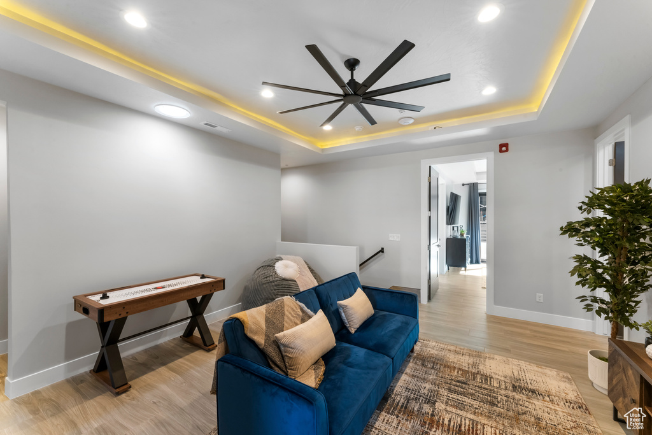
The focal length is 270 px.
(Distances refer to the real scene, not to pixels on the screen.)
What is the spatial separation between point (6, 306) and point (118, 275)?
122 centimetres

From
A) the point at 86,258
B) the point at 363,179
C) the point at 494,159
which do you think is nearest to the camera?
the point at 86,258

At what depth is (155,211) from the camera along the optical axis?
3088 mm

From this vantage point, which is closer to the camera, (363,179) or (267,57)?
(267,57)

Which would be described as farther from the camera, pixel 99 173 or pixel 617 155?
pixel 617 155

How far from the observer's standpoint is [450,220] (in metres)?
7.29

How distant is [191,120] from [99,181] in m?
1.16

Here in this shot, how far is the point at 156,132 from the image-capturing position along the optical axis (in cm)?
310

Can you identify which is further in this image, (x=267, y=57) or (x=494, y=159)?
(x=494, y=159)

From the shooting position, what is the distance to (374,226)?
4.97 metres

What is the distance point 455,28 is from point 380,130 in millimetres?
2326

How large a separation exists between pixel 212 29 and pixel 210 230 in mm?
2420

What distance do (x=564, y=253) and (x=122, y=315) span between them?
4.95 m

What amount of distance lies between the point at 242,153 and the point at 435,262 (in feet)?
13.0

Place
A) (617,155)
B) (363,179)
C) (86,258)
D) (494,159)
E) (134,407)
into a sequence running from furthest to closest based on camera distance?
(363,179)
(494,159)
(617,155)
(86,258)
(134,407)

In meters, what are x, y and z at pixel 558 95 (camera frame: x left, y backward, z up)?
(-2.15, -2.49, 1.13)

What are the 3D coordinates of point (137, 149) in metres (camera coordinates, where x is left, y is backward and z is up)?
(2.05, -2.94, 0.74)

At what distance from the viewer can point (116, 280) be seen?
2756 mm

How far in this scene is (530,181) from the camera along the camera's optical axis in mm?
3689

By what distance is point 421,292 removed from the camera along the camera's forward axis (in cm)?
444

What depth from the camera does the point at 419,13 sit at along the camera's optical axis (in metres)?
1.79

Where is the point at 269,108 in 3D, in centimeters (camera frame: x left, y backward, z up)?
(71, -336, 136)

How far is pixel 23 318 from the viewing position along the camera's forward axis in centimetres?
221
